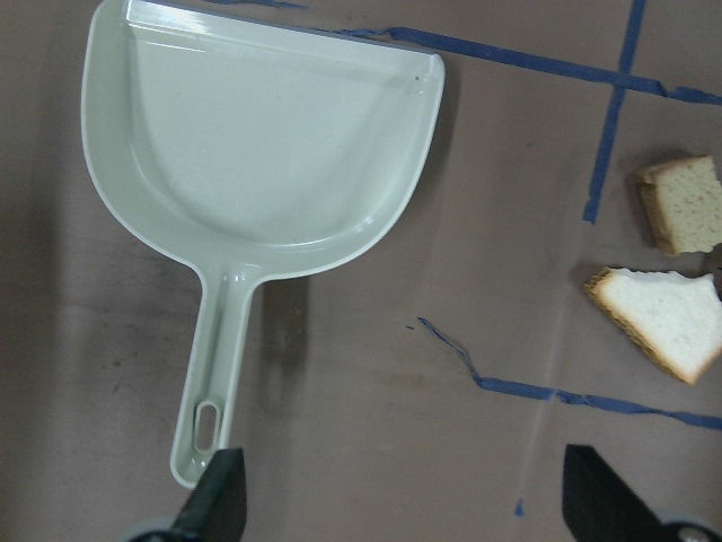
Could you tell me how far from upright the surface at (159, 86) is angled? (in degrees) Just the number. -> 89
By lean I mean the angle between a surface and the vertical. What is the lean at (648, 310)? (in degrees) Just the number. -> 86
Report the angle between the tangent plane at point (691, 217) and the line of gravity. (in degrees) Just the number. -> 88
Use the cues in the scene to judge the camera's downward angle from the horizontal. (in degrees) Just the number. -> 83
